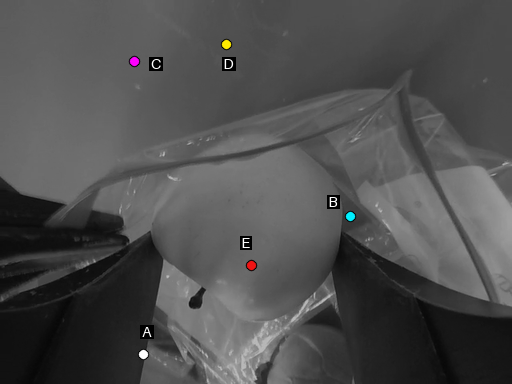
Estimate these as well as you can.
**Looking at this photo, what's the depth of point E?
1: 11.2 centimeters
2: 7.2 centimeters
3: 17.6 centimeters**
1

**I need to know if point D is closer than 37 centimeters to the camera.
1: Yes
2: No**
1

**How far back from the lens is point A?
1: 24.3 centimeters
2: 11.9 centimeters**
2

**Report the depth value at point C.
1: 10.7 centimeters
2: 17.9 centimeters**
2

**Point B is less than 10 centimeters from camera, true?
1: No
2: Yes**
1

